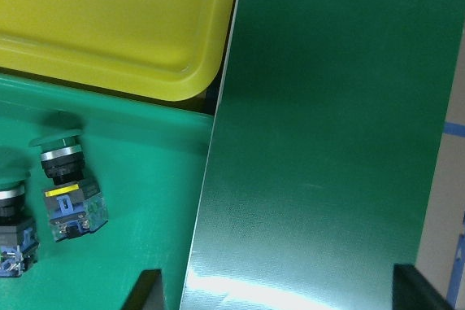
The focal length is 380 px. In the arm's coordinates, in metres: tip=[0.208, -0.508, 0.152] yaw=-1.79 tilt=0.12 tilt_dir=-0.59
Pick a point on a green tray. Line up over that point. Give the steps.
Green tray: pixel (145, 149)
Spot straight below the gripper: (260, 228)
Error right in the image ~ -0.088 m
Error up in the image ~ 0.051 m
Image right, in the arm's axes = (cos(yaw), sin(yaw)) = (cos(-1.79), sin(-1.79)) = (-0.217, -0.976)
Image up, in the arm's axes = (-sin(yaw), cos(yaw)) = (0.976, -0.217)
Move = error right * image right + error up * image up = -0.088 * (-0.217, -0.976) + 0.051 * (0.976, -0.217) = (0.069, 0.075) m
Target = tip + move = (0.208, -0.508) + (0.069, 0.075) = (0.277, -0.433) m
Length of the move = sqrt(0.069**2 + 0.075**2) = 0.102 m
Lined up to begin with (within 0.02 m)? 0.102 >= 0.02, so no
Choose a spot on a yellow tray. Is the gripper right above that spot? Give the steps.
Yellow tray: pixel (130, 19)
Spot straight below the gripper: (260, 228)
Error right in the image ~ -0.096 m
Error up in the image ~ 0.156 m
Image right, in the arm's axes = (cos(yaw), sin(yaw)) = (cos(-1.79), sin(-1.79)) = (-0.217, -0.976)
Image up, in the arm's axes = (-sin(yaw), cos(yaw)) = (0.976, -0.217)
Move = error right * image right + error up * image up = -0.096 * (-0.217, -0.976) + 0.156 * (0.976, -0.217) = (0.173, 0.060) m
Target = tip + move = (0.208, -0.508) + (0.173, 0.060) = (0.381, -0.448) m
Length of the move = sqrt(0.173**2 + 0.060**2) = 0.183 m
Lined up (within 0.02 m)? 0.183 >= 0.02, so no
